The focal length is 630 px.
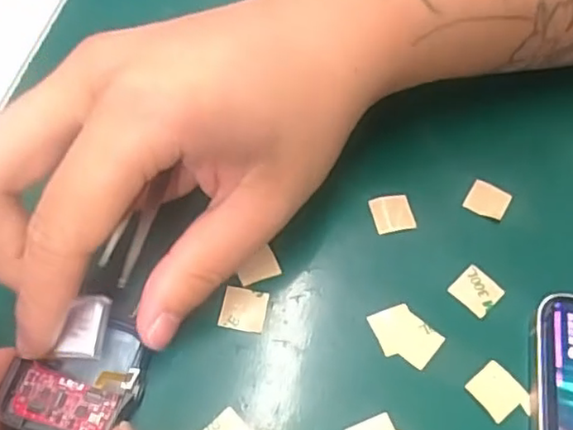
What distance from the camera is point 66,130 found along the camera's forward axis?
0.584 ft

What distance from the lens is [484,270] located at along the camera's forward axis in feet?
0.76

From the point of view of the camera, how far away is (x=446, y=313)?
0.22m

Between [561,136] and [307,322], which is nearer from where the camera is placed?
[307,322]

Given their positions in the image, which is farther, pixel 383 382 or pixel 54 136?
pixel 383 382

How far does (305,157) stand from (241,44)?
3.8 centimetres

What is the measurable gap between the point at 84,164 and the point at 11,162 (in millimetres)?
25

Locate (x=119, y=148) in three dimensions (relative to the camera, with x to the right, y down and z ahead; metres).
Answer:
(-0.043, -0.017, 0.164)

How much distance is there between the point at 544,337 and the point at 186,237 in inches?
4.87

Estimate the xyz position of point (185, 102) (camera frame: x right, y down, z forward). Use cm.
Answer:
(-2.7, -2.9, 16.6)

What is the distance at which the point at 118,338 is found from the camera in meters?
0.21

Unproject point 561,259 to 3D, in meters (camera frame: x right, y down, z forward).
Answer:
(0.102, 0.017, 0.237)

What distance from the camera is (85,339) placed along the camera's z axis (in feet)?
0.63

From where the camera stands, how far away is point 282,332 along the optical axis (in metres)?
0.21

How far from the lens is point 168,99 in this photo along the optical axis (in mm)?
164

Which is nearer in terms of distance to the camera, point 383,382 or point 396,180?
point 383,382

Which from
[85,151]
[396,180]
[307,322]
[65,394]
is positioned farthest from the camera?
[396,180]

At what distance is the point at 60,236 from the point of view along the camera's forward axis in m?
0.17

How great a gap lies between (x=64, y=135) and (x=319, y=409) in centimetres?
11.5

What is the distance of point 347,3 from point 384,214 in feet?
0.26

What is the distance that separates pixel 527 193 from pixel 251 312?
0.12 metres

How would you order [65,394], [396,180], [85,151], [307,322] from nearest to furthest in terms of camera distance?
[85,151] < [65,394] < [307,322] < [396,180]

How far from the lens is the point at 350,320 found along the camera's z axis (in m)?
0.22
